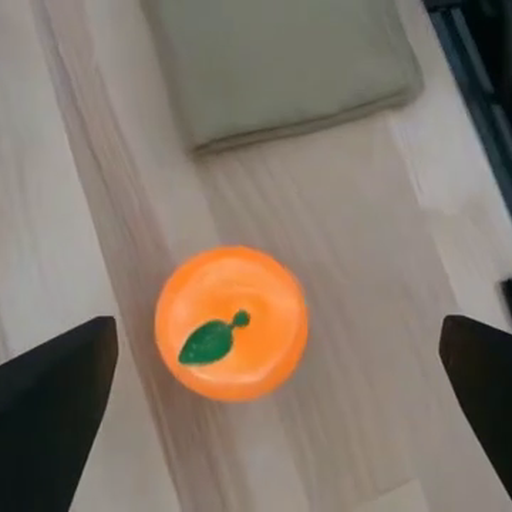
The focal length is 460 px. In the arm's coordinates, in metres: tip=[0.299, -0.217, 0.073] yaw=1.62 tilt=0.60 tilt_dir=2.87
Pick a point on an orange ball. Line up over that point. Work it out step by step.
Orange ball: pixel (231, 324)
Where the gripper would land: (247, 347)
Error right in the image ≈ -0.006 m
Error up in the image ≈ 0.007 m
Image right, in the arm's axes = (cos(yaw), sin(yaw)) = (cos(1.62), sin(1.62)) = (-0.049, 0.999)
Image up, in the arm's axes = (-sin(yaw), cos(yaw)) = (-0.999, -0.049)
Move = error right × image right + error up × image up = -0.006 × (-0.049, 0.999) + 0.007 × (-0.999, -0.049) = (-0.007, -0.006) m
Target = tip + move = (0.299, -0.217) + (-0.007, -0.006) = (0.292, -0.223) m
Distance to move = √((-0.007)² + (-0.006)²) = 0.009 m
Lined up to begin with (within 0.02 m)? 0.009 < 0.02, so yes
